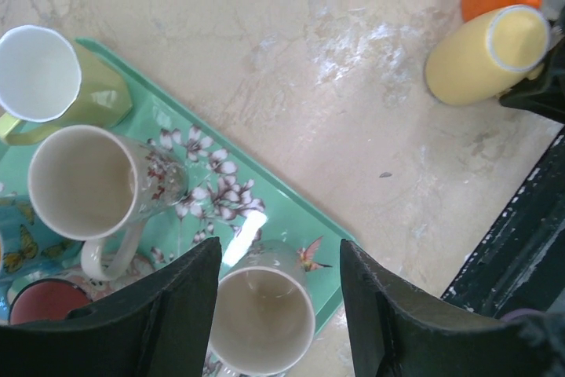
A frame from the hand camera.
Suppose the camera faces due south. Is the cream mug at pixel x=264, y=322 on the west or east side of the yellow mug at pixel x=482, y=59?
east
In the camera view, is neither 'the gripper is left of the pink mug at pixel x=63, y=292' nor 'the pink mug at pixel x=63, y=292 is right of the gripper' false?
no
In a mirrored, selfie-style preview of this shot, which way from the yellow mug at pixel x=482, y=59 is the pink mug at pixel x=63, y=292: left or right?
right
